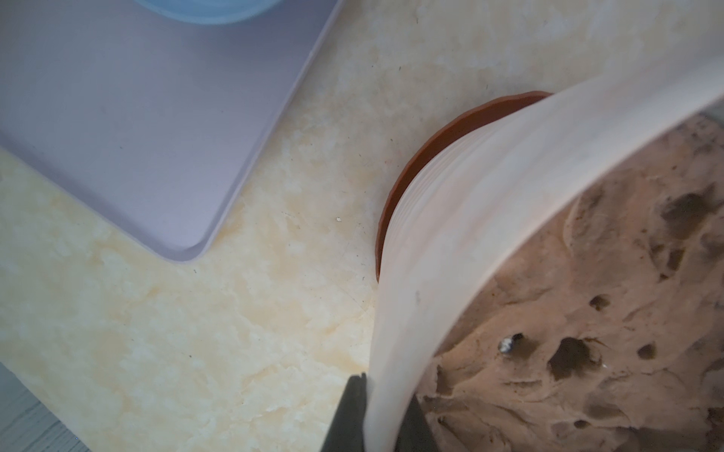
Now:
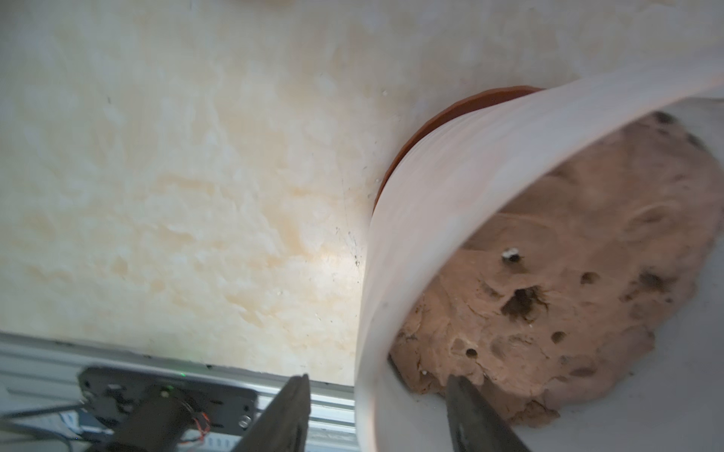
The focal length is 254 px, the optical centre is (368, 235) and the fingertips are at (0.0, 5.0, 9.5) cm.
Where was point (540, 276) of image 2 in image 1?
[552, 337]
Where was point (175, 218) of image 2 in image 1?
[266, 402]
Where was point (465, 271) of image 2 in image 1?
[488, 386]
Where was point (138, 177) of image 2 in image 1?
[231, 390]
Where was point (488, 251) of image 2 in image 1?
[486, 364]
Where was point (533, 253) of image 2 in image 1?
[524, 329]
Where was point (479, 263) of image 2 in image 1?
[491, 375]
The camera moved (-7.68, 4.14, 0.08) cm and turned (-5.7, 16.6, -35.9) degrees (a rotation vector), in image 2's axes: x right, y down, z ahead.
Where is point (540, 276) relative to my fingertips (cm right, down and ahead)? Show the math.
Match in image 1: (552, 337)
Lens distortion: small
Corrected for the turn = (552, 337) rotated by (5.7, -16.6, 35.9) degrees = (386, 355)
Disparity in x = 386 - 540 = -154 px
Pixels from centre = 386 - 368 = 18 px
Depth = (focal length · move right - pixels from centre · move ahead) / disparity = (254 · (-7.68) - 18 · 0.08) / (-154) = (-1950.72 - 1.44) / (-154) = -1952.16 / (-154) = 12.7 cm
Right of the camera = (x - centre x) · depth / focal length = (540 - 368) · 12.7 / 254 = 8.6 cm
Down from the camera = (y - centre y) · depth / focal length = (276 - 235) · 12.7 / 254 = 2.0 cm
Offset = (right, down, depth) - fingertips = (8.6, 2.0, 12.7) - (0.0, 5.0, 9.5) = (8.6, -3.0, 3.2) cm
Between the fingers? no
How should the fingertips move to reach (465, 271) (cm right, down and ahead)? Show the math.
Match in image 1: (488, 386)
Lens distortion: small
Corrected for the turn = (488, 386) rotated by (5.7, -16.6, 35.9) degrees = (316, 366)
Disparity in x = 316 - 465 = -149 px
Pixels from centre = 316 - 368 = -52 px
Depth = (focal length · move right - pixels from centre · move ahead) / disparity = (254 · (-7.68) - (-52) · 0.08) / (-149) = (-1950.72 - (-4.16)) / (-149) = -1946.56 / (-149) = 13.1 cm
Right of the camera ≈ 5.0 cm
Down from the camera ≈ 1.7 cm
Offset = (right, down, depth) - fingertips = (5.0, 1.7, 13.1) - (0.0, 5.0, 9.5) = (5.0, -3.3, 3.6) cm
Between the fingers? no
